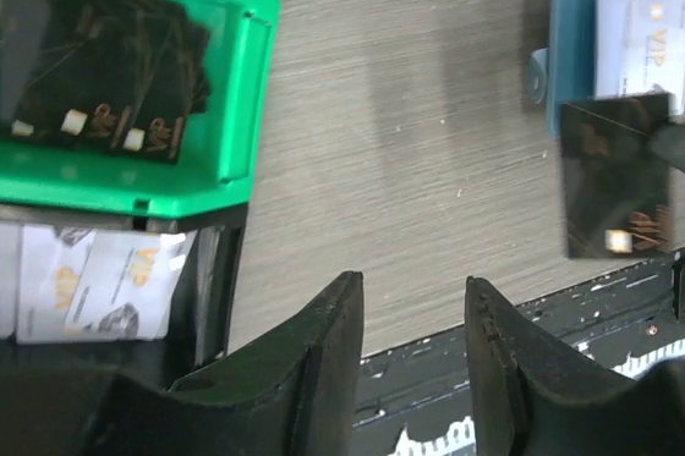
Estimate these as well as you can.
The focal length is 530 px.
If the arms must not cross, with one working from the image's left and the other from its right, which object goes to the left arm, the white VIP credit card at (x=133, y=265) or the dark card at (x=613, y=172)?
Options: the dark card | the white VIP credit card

the white VIP credit card

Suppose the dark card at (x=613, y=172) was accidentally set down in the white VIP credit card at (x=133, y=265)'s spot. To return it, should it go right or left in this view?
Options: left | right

right

